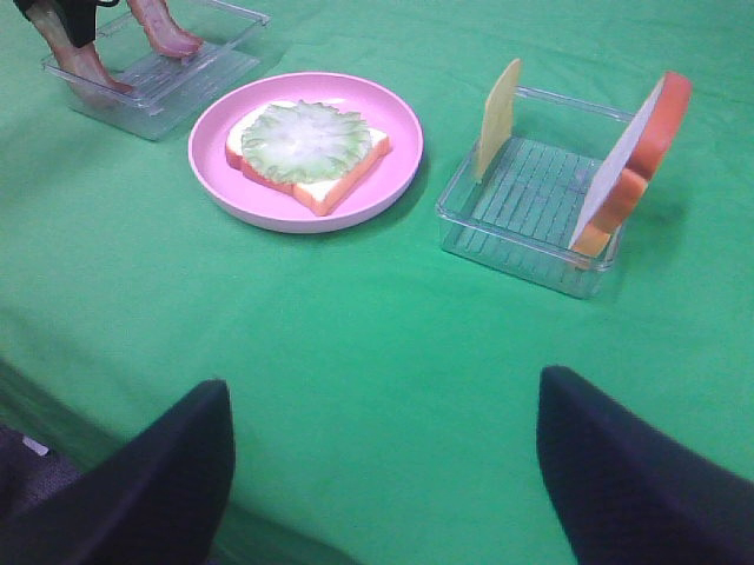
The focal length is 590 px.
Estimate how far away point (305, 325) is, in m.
0.422
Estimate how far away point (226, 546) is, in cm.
38.7
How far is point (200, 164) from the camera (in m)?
0.507
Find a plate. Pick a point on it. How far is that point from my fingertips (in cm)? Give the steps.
Where the fingertips would meet: pixel (378, 414), depth ≈ 12.0 cm
Plate: pixel (257, 205), depth ≈ 49.7 cm
Forward = object depth - fingertip depth = 49.7 - 12.0 = 37.7 cm
Right of the fingertips ≈ -10.2 cm
Down from the fingertips ≈ -7.9 cm
Distance = √(forward² + right² + down²) = √(37.7² + (-10.2)² + (-7.9)²) = 39.8 cm
